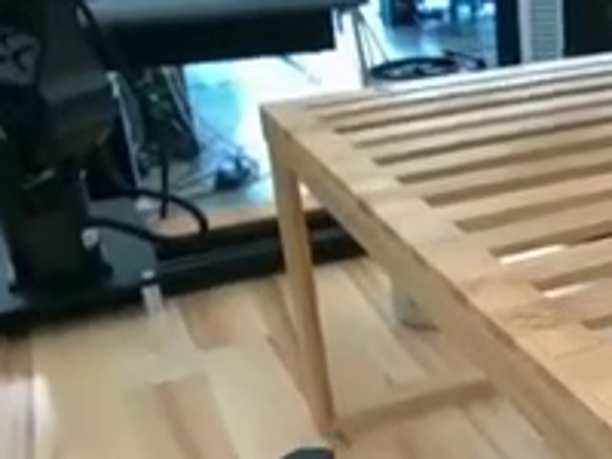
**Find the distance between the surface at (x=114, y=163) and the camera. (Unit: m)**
0.872 m.

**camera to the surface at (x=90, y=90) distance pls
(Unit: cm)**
68.5 cm.

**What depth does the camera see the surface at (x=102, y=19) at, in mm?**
1111 mm.

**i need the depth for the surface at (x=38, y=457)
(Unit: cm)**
53.9 cm.

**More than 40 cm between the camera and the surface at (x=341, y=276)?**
Yep.

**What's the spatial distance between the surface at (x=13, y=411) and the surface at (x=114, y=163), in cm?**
31.8 cm.

